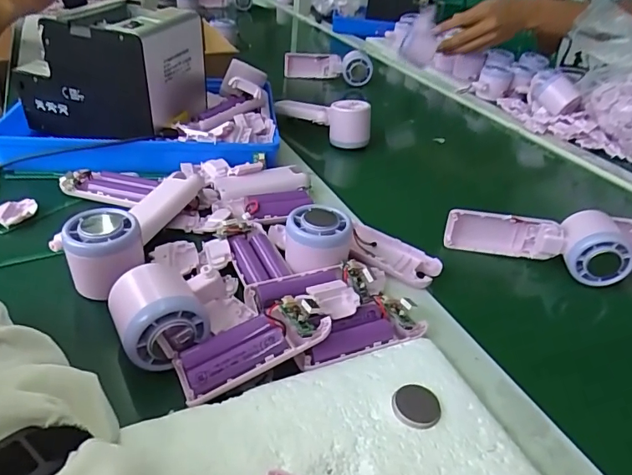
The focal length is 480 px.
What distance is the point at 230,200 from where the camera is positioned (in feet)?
1.614

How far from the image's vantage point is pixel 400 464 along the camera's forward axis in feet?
0.894

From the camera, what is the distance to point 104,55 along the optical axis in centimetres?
48.6

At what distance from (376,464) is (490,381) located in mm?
115

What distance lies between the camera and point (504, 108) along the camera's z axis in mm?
830

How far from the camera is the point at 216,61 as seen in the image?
0.713 metres

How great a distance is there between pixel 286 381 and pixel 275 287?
8.2 centimetres

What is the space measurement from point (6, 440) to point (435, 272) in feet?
1.105

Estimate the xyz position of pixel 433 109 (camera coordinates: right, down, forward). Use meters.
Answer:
(0.245, -0.268, 0.997)

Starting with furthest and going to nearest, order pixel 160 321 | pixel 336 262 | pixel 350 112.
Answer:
pixel 350 112
pixel 336 262
pixel 160 321

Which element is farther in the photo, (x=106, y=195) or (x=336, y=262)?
(x=106, y=195)

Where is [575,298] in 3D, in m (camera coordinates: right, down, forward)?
(0.256, 0.060, 0.471)

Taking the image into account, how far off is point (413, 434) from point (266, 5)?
158.7 centimetres

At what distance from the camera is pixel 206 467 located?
10.30 inches

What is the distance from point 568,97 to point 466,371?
1.998 feet

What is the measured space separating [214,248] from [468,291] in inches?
10.74

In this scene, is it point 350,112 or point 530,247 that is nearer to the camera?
point 530,247

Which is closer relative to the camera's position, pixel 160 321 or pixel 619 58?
pixel 160 321

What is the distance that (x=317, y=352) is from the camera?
0.332 meters

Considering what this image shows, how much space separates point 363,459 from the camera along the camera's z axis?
0.278 m

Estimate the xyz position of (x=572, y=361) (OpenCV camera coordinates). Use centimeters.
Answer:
(28.3, 13.7, 52.8)

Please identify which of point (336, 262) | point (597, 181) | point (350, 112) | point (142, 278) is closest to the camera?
point (142, 278)

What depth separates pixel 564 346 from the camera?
0.526 m
